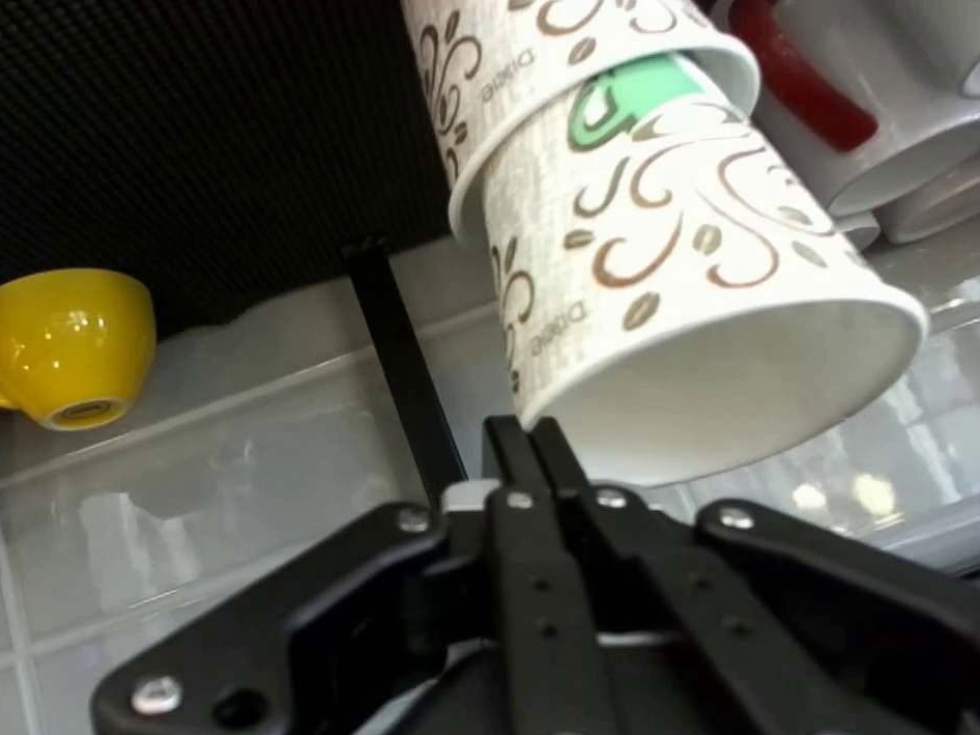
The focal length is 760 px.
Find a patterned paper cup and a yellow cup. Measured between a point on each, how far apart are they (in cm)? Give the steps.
Patterned paper cup: pixel (698, 379), depth ≈ 19.3 cm
Yellow cup: pixel (63, 333), depth ≈ 37.7 cm
Gap across the image ≈ 24.1 cm
Depth gap = 37.7 − 19.3 = 18.4 cm
Straight-line distance = √(gap across the image² + depth gap²) = √(24.1² + 18.4²) = 30.3 cm
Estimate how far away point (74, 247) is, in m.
0.364
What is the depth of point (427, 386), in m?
0.450
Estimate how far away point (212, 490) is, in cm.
46.2
